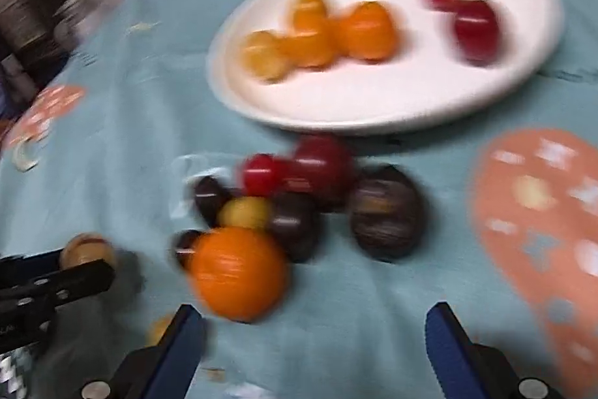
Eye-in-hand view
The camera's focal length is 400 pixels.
Can I get the width of the big orange seen at (240, 271)?
Answer:
4.7 centimetres
For the log: distance between the big orange seen at (240, 271) and the white oval plate seen at (425, 86)?
Answer:
15.9 centimetres
Guess how far the red tomato seen at (262, 174) is from the lens.
Answer:
21.7 centimetres
The big orange seen at (240, 271) vs the white oval plate seen at (425, 86), which is nearer the lens?
Answer:
the big orange
